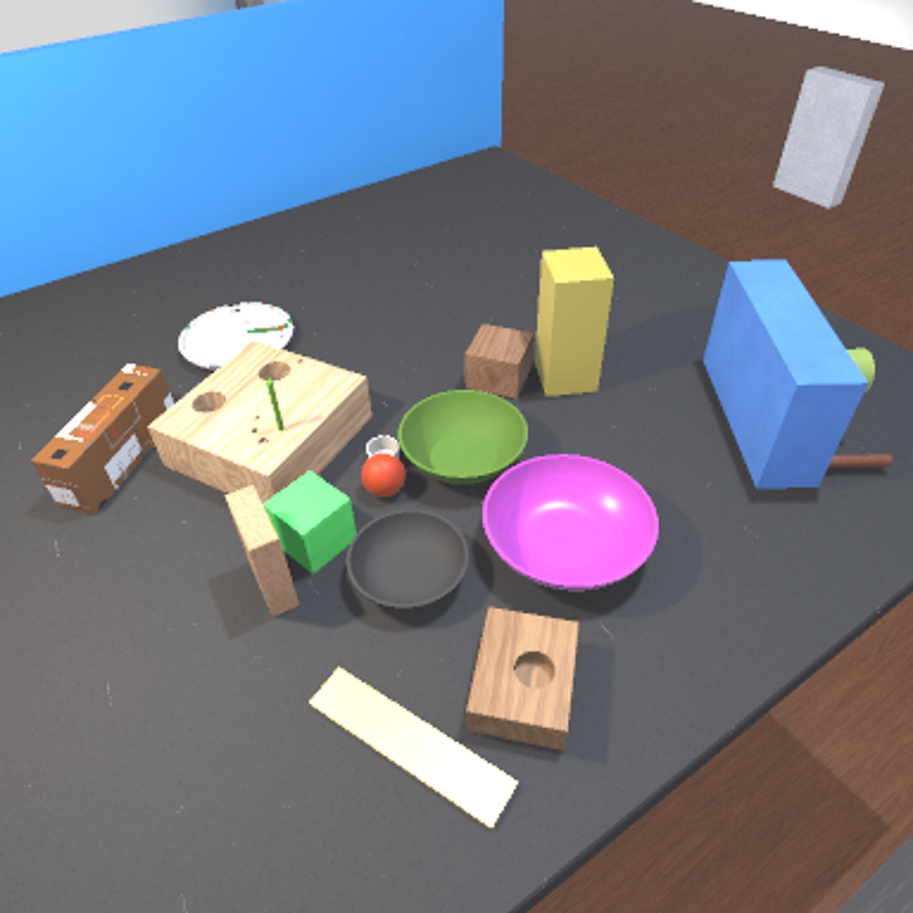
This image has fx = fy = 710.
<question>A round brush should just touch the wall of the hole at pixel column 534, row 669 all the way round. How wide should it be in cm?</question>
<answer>around 3 cm</answer>
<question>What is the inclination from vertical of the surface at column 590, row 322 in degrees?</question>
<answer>around 0 deg</answer>
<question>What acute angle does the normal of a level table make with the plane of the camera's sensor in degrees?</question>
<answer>around 44 deg</answer>
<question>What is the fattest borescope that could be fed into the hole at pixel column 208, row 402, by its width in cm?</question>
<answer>around 3 cm</answer>
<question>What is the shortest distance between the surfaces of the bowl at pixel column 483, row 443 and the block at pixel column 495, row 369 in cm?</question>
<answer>around 4 cm</answer>
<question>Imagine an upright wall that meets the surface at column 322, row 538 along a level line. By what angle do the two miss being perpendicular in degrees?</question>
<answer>around 89 deg</answer>
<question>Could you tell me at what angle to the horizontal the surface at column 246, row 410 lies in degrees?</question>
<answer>around 0 deg</answer>
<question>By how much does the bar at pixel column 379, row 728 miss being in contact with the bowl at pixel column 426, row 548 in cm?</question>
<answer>around 5 cm</answer>
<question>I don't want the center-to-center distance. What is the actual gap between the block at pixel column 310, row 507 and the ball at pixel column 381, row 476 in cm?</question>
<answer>around 4 cm</answer>
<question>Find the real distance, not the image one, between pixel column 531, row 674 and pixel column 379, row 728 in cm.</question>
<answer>around 11 cm</answer>
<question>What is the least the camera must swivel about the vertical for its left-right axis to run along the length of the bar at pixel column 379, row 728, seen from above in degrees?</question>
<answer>around 33 deg</answer>
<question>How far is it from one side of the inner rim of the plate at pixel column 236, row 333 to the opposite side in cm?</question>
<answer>around 12 cm</answer>
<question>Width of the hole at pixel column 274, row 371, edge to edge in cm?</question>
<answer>around 3 cm</answer>
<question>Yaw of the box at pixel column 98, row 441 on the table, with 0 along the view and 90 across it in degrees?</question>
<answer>around 17 deg</answer>
